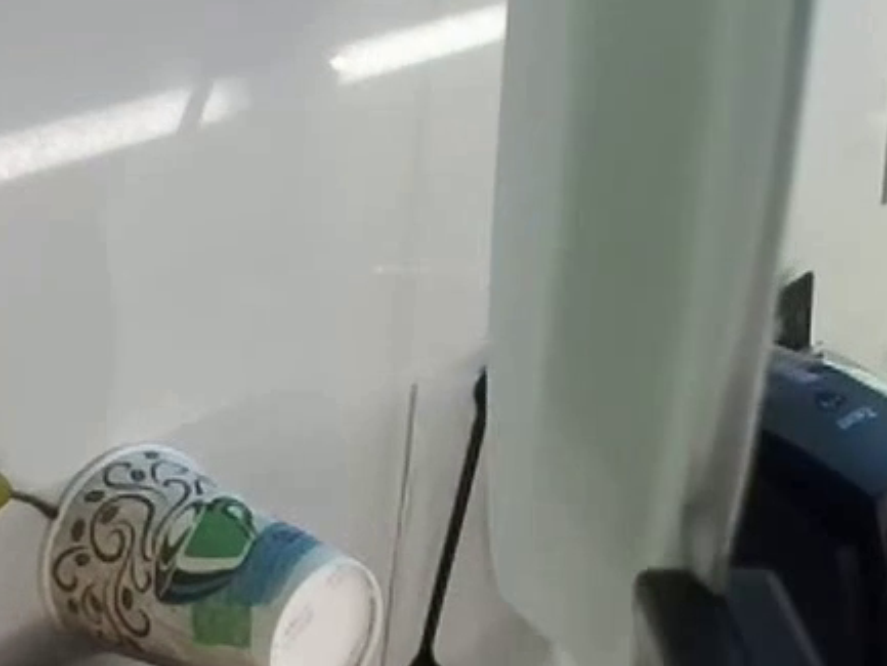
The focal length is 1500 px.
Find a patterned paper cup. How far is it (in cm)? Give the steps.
Position in the image: (183, 576)
Endpoints: (57, 511), (373, 648)
Span in the image = √((373 - 57)² + (648 - 511)²) = 344 px
Real span ≈ 13.5 cm
Depth = focal length × real span / span in the image = 1500 × 13.5 / 344 = 58.9 cm
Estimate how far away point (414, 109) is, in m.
0.685
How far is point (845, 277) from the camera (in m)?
1.122
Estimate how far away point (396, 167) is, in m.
0.686
